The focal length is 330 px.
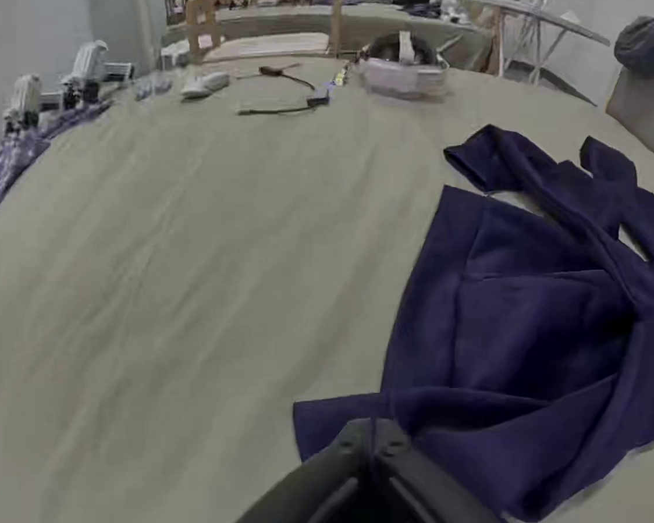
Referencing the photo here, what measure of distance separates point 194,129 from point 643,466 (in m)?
0.719

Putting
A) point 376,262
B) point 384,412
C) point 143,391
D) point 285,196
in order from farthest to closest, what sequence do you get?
point 285,196
point 376,262
point 143,391
point 384,412

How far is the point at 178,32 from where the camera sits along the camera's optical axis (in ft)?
5.073

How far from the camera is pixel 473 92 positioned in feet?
2.195

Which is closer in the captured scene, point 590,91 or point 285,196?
point 285,196

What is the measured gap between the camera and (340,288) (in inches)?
11.02

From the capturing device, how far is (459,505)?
0.190ft

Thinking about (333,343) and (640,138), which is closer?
(333,343)

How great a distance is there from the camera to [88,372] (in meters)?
0.227

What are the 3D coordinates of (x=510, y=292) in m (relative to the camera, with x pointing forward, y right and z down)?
(0.232, 0.143, 0.023)

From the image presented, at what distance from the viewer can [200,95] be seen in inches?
24.53

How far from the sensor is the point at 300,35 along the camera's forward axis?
122.8 centimetres

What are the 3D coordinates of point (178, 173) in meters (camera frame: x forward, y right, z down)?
(0.417, -0.202, -0.120)

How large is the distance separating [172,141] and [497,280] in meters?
0.506

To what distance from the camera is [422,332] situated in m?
0.236

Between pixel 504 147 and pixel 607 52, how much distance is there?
308.8 cm

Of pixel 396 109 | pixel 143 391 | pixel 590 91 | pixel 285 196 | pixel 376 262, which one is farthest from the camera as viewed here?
pixel 590 91

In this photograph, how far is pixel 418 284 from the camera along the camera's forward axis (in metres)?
0.267

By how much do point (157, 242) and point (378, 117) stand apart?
0.395 metres

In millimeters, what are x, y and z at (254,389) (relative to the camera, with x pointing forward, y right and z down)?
(221, -53, 89)

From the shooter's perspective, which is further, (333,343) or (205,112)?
(205,112)

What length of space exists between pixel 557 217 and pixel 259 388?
0.348m

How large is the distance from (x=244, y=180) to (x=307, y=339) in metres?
0.233
